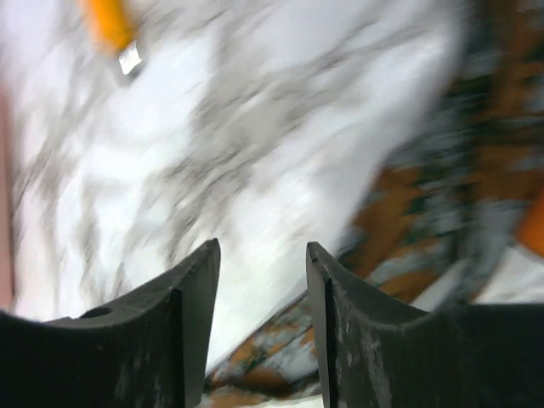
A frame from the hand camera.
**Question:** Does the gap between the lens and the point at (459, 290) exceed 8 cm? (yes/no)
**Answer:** Yes.

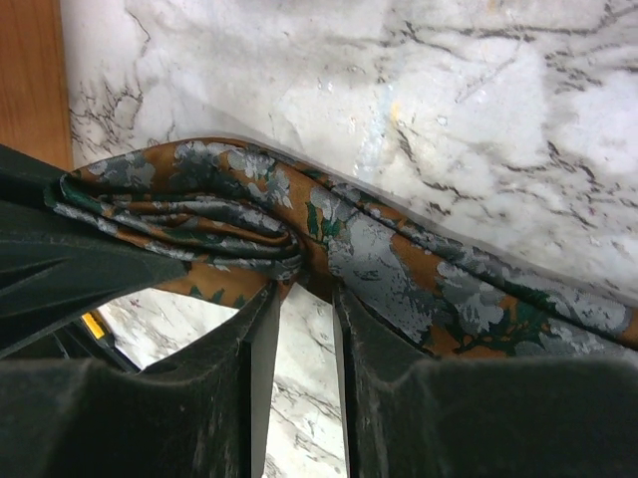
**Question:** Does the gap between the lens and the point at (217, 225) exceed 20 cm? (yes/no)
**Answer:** No.

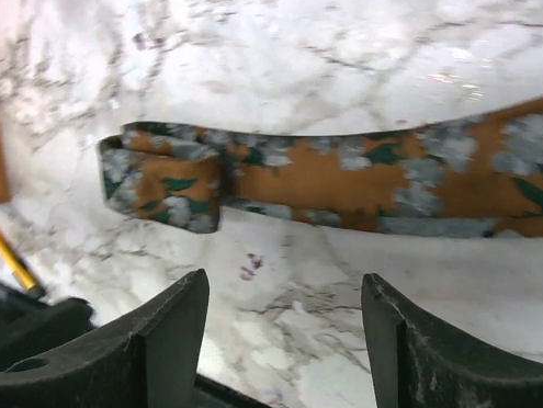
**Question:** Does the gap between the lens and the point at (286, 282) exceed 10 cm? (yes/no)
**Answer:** Yes.

